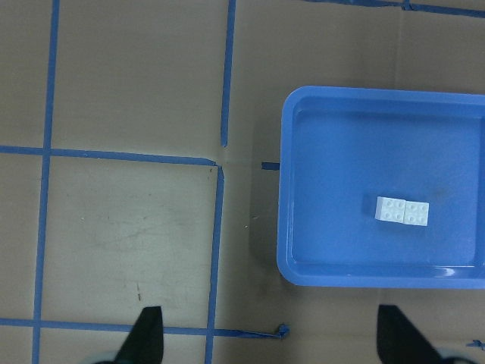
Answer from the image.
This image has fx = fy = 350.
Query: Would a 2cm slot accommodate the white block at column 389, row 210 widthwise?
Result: Nope.
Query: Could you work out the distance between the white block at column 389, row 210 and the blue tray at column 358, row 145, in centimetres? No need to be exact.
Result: 10cm.
